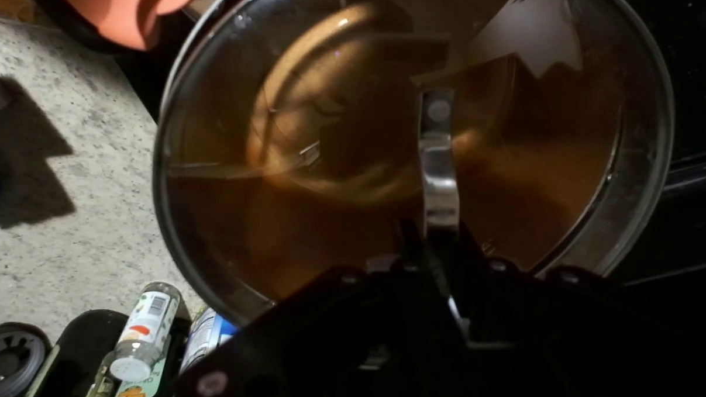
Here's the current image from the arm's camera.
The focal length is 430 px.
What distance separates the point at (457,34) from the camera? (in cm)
19.1 centimetres
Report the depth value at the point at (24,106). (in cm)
36.7 centimetres
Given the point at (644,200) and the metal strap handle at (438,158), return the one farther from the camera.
The point at (644,200)
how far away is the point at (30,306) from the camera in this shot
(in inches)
20.1 inches
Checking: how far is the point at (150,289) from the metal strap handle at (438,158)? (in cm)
44.5 centimetres
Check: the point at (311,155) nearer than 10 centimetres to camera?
No
